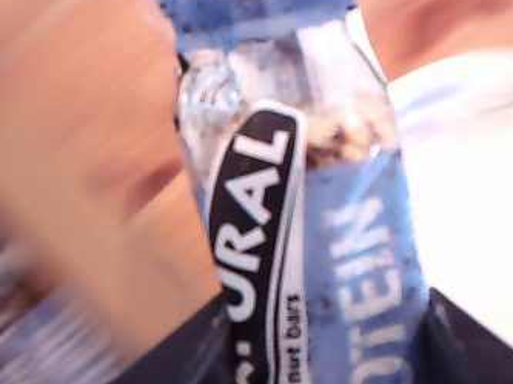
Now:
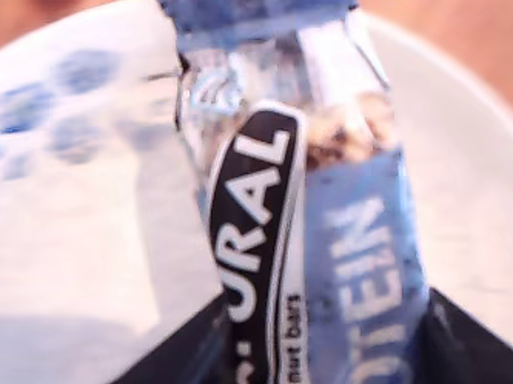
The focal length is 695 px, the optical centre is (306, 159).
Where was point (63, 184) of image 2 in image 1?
[493, 127]
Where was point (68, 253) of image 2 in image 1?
[486, 166]
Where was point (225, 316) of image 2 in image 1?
on the gripper
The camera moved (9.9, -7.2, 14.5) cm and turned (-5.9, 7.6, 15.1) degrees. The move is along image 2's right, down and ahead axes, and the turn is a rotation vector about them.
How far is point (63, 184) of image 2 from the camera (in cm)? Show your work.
Match in image 1: (493, 127)
Lens distortion: small
With the camera's turn undone = (493, 127) rotated by (5.9, -7.6, -15.1) degrees = (376, 22)
Parallax in x = 376 - 63 = 313 px
Pixels from centre = 376 - 306 = 70 px
Depth = (focal length * move right - pixels from centre * move ahead) / parallax = (695 * 9.9 - 70 * 14.5) / 313 = (6880.5 - 1015) / 313 = 5865.5 / 313 = 18.7 cm
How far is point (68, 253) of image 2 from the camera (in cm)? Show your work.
Match in image 1: (486, 166)
Lens distortion: small
With the camera's turn undone = (486, 166) rotated by (5.9, -7.6, -15.1) degrees = (379, 61)
Parallax in x = 379 - 68 = 311 px
Pixels from centre = 379 - 306 = 73 px
Depth = (focal length * move right - pixels from centre * move ahead) / parallax = (695 * 9.9 - 73 * 14.5) / 311 = (6880.5 - 1058.5) / 311 = 5822 / 311 = 18.7 cm
